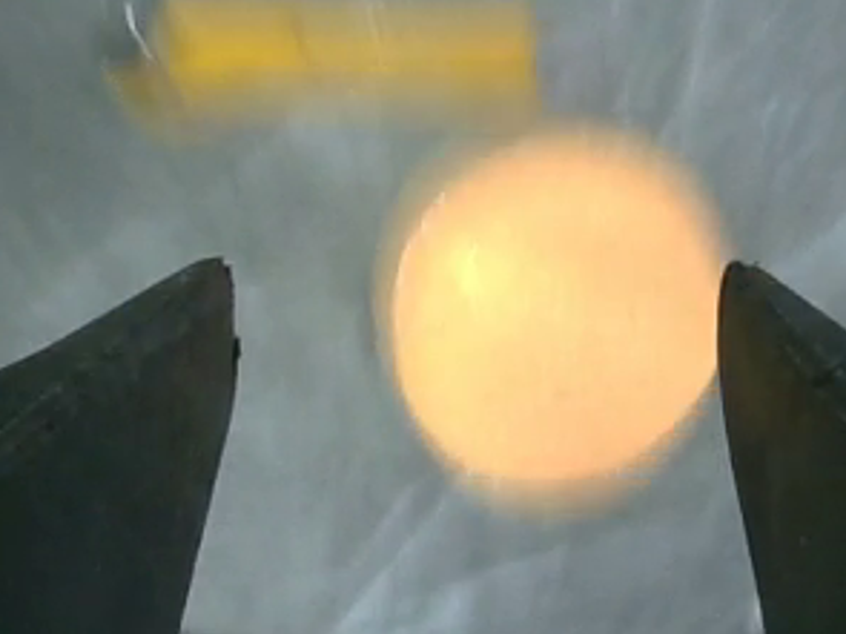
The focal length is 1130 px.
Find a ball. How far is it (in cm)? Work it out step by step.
Pixel: (554, 308)
Endpoints: (531, 508), (561, 128)
Span in pixels = √((561 - 531)² + (508 - 128)²) = 381 px
True span ≈ 13.5 cm
Depth = focal length · true span / span in pixels = 1130 · 13.5 / 381 = 40.0 cm
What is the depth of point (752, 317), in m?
0.130
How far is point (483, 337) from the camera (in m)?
0.380
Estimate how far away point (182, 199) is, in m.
0.343
